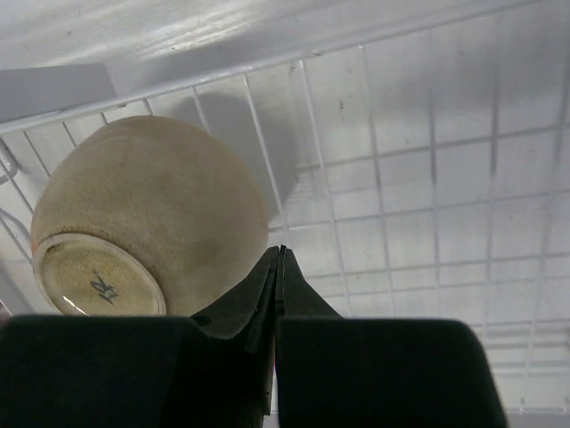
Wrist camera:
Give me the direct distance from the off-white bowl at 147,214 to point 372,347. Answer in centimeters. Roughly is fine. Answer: The distance is about 12 centimeters.
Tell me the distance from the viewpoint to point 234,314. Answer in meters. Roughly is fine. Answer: Around 0.08 meters.
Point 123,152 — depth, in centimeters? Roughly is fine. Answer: It's about 15 centimeters away.
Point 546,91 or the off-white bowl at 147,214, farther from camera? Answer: That's point 546,91.
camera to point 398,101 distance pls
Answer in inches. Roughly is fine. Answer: I'd say 8 inches.
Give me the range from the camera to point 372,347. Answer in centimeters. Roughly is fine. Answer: Close to 3 centimeters.
